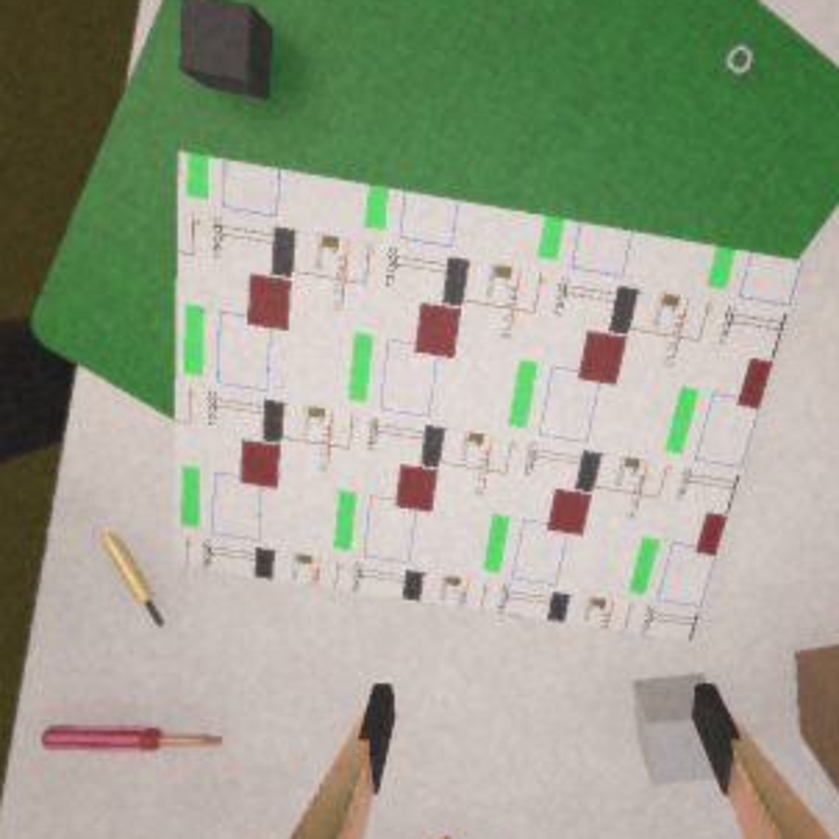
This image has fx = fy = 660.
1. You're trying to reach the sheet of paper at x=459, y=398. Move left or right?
Left
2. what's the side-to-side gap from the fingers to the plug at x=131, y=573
Left by 21.4 cm
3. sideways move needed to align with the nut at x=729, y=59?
Right by 8.7 cm
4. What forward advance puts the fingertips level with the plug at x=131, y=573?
18.3 cm
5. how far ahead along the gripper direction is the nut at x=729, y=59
19.9 cm
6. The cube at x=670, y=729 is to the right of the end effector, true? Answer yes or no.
Yes
